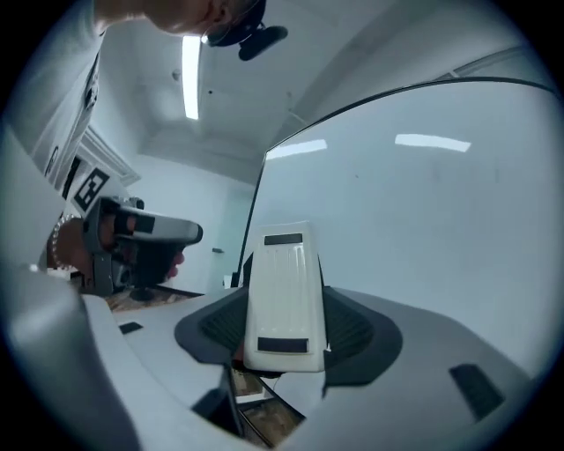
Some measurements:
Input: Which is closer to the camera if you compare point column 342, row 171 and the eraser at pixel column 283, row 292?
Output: The eraser at pixel column 283, row 292
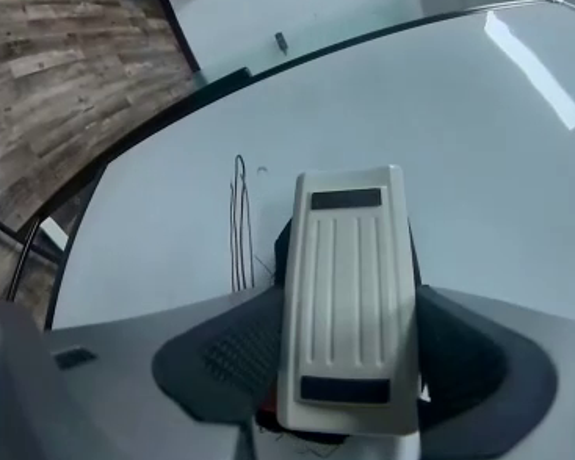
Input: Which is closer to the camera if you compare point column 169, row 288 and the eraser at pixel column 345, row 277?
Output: The eraser at pixel column 345, row 277
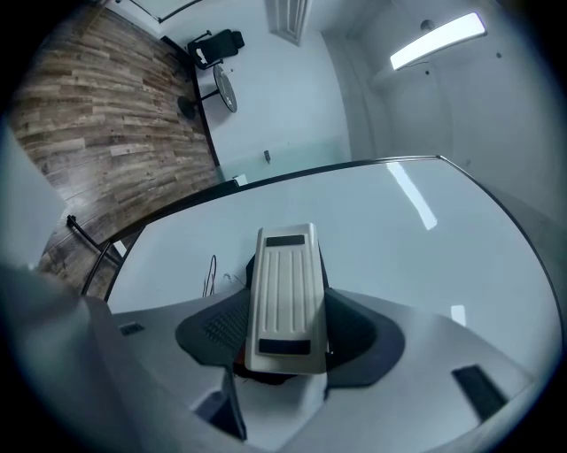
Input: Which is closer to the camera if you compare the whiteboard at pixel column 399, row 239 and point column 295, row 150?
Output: The whiteboard at pixel column 399, row 239
